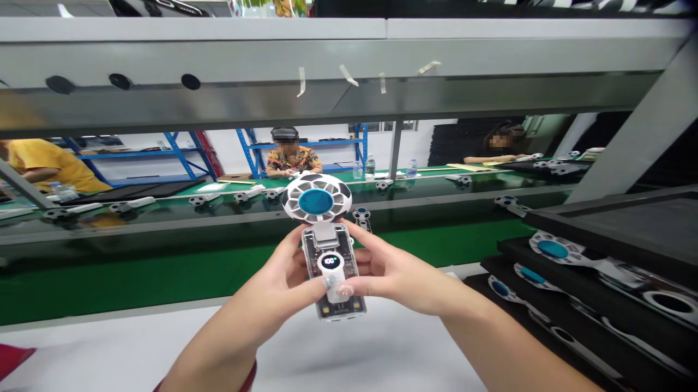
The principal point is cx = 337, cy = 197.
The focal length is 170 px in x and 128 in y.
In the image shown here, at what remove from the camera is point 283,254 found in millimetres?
153

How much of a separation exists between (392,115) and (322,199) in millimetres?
1084

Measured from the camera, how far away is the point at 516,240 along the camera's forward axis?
25.3 centimetres

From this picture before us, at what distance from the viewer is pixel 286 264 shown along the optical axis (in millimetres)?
149

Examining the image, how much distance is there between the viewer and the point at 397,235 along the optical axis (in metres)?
0.523

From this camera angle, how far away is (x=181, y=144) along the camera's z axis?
3241mm

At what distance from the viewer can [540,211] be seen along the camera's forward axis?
212 millimetres

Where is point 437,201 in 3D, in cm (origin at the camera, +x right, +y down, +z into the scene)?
(45.6, 2.5, 78.3)

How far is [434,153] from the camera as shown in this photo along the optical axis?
3.863 meters

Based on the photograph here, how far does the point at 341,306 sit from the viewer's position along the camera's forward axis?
0.515 ft

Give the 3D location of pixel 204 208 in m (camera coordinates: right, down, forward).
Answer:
(-0.712, 0.080, 0.917)

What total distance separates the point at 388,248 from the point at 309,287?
3.28 inches

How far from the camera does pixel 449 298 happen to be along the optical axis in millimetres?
139

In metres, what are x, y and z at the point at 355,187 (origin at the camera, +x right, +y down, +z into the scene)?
(0.139, -0.101, 1.362)
